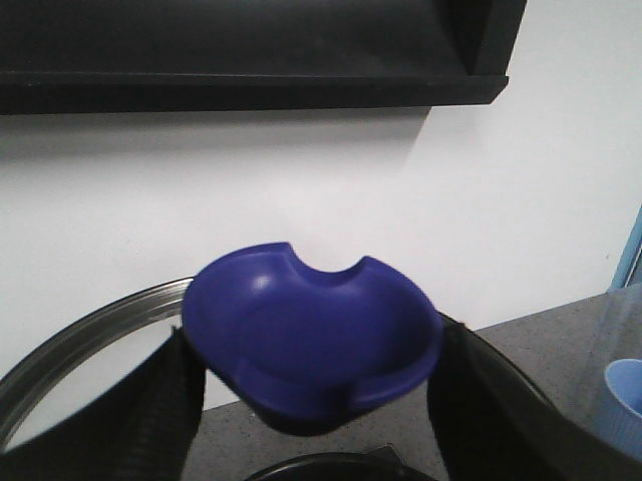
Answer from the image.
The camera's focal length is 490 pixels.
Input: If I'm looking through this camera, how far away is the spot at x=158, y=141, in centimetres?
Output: ~34.5 cm
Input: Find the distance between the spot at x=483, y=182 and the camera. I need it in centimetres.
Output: ~51.0 cm
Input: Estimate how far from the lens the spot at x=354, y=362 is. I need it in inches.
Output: ~4.4 in
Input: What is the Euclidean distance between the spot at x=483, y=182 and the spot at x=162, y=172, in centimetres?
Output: ~32.0 cm
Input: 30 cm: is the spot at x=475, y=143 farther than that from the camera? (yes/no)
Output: yes
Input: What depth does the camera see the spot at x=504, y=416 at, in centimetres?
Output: ~7.9 cm
